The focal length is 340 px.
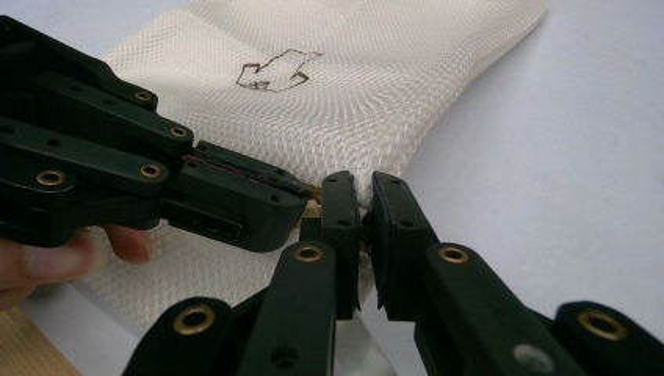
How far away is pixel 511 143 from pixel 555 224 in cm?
5.5

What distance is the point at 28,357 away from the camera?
0.468ft

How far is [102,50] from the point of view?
0.995ft

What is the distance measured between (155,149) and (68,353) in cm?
10.2

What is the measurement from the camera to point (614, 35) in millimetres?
253

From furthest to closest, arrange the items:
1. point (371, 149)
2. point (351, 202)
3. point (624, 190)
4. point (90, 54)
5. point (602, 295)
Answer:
1. point (90, 54)
2. point (624, 190)
3. point (602, 295)
4. point (371, 149)
5. point (351, 202)

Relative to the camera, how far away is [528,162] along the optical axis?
189 mm

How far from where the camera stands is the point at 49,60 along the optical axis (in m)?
0.114

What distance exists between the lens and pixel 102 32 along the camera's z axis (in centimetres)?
32.3

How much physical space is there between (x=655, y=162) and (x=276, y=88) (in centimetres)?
22.7

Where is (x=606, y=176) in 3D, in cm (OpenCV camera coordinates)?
(14.6, -0.6, 17.9)

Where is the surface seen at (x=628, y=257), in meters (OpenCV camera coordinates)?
(0.134, 0.032, 0.153)

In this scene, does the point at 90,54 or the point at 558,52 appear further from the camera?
the point at 90,54

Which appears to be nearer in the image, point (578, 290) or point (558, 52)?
point (578, 290)

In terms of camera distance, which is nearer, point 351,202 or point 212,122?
point 351,202

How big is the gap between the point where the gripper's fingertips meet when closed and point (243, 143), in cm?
5.7

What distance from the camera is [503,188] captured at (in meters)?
0.180

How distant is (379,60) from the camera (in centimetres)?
24.6

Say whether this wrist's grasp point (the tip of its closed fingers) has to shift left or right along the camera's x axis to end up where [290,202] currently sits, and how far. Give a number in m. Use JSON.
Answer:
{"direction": "left", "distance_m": 0.020}

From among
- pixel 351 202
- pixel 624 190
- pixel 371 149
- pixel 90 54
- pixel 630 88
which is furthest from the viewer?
pixel 90 54

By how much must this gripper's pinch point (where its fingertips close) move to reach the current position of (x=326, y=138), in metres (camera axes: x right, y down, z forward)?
(-0.010, -0.023, 0.002)

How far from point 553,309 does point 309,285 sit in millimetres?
131

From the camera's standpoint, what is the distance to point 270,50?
0.887ft

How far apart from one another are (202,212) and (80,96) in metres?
0.056

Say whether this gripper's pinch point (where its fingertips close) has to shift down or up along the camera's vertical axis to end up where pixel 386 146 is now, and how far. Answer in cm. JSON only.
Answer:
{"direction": "up", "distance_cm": 2.0}

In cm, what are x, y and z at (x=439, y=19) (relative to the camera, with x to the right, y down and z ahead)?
(8.9, -13.9, 28.0)

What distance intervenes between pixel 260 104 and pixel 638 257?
21.2 centimetres
